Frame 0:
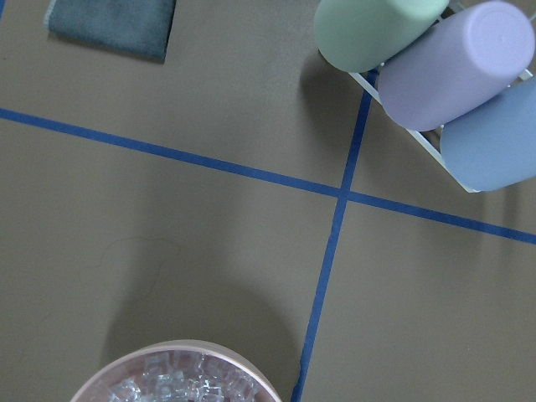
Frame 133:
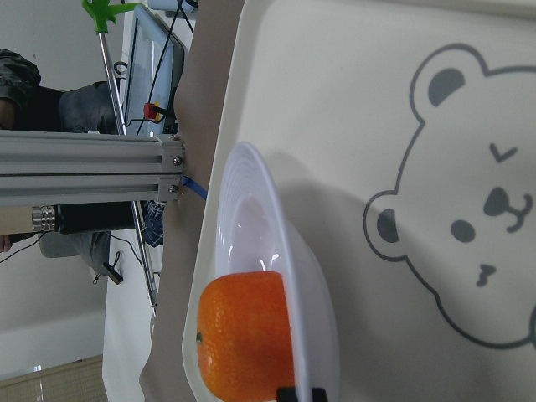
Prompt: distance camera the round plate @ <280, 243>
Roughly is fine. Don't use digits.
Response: Fifteen centimetres.

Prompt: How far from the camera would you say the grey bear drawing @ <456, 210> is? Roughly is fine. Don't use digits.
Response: Seventeen centimetres.

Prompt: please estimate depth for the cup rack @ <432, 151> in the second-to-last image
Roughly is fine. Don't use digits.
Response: Forty centimetres.

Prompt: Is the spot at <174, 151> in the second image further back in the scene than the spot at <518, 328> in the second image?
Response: Yes.

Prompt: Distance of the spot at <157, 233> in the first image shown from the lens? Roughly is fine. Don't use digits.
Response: Forty centimetres.

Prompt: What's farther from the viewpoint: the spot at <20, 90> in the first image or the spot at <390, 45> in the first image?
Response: The spot at <20, 90> in the first image.

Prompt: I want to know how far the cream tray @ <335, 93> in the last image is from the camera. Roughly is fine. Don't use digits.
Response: Twenty-two centimetres.

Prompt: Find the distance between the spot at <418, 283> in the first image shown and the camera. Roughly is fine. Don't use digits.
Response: Forty centimetres.

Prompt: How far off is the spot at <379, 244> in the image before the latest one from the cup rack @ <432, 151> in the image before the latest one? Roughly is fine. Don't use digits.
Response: Eleven centimetres.

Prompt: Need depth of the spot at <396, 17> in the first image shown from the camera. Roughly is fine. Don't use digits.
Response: Twenty-six centimetres.

